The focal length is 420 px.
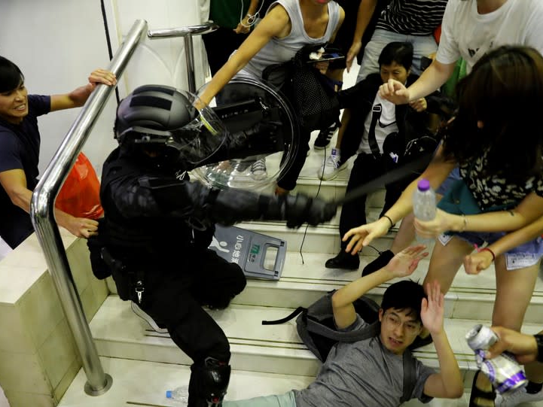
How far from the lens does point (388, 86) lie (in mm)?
1480

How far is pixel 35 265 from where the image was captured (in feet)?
5.46

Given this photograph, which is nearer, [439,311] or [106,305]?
[439,311]

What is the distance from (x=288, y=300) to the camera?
2.09 m

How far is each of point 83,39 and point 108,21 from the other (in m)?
0.22

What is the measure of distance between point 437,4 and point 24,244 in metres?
2.10

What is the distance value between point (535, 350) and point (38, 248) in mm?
1828

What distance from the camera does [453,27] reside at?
1.49 m

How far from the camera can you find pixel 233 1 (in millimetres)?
2508

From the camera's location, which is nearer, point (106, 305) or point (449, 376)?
point (449, 376)

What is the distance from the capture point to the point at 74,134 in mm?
1446

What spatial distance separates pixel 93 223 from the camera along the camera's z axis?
5.50ft

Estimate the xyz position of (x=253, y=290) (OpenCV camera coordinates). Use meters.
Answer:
(-0.09, 0.43, 2.08)

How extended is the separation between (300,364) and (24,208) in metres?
1.32

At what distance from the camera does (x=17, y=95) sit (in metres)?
1.73

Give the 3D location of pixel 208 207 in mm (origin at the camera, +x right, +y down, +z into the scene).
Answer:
(-179, 11, 1211)

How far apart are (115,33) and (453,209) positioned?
6.34ft

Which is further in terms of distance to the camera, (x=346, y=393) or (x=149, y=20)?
(x=149, y=20)

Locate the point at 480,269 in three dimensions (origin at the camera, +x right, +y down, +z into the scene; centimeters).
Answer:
(63, 20, 128)

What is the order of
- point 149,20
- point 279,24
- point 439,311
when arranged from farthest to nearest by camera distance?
point 149,20 → point 279,24 → point 439,311

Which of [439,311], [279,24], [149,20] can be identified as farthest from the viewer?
[149,20]

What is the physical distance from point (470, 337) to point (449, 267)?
0.37 metres

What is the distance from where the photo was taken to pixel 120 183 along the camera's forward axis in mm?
1295
